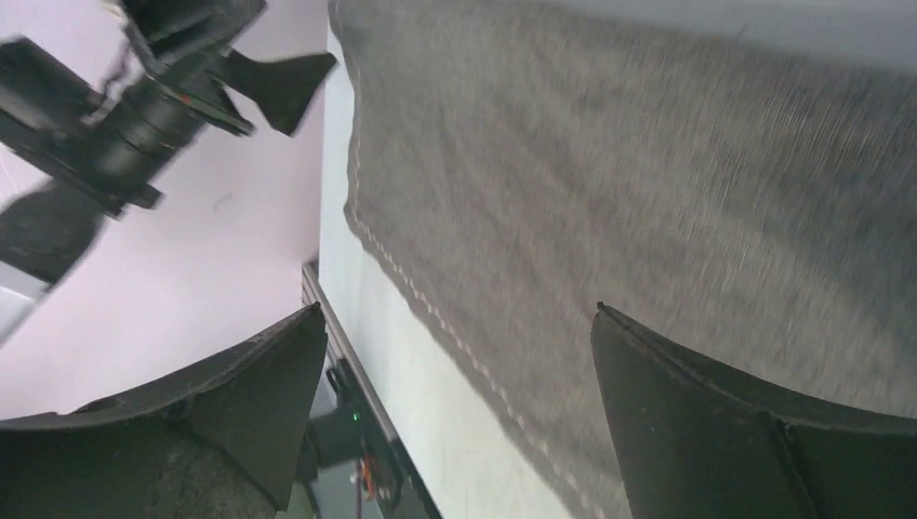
- hand lateral shift for the cloth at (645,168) (mm): 79 to the right
- end effector to the cloth axial (mm): 73
